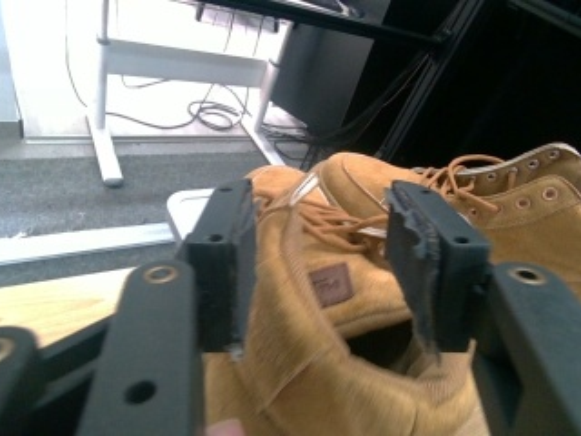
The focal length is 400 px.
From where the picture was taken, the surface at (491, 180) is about 0.33 m away.
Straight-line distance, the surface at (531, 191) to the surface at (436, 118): 1.34 m.
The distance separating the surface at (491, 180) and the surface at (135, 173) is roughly 1.45 m.
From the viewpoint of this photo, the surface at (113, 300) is 0.44 m away.
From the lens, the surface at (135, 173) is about 1.55 m away.
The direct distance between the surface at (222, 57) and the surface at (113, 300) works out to 1.50 m.
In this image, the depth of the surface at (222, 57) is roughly 1.72 m.
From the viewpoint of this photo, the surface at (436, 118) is 1.50 m away.
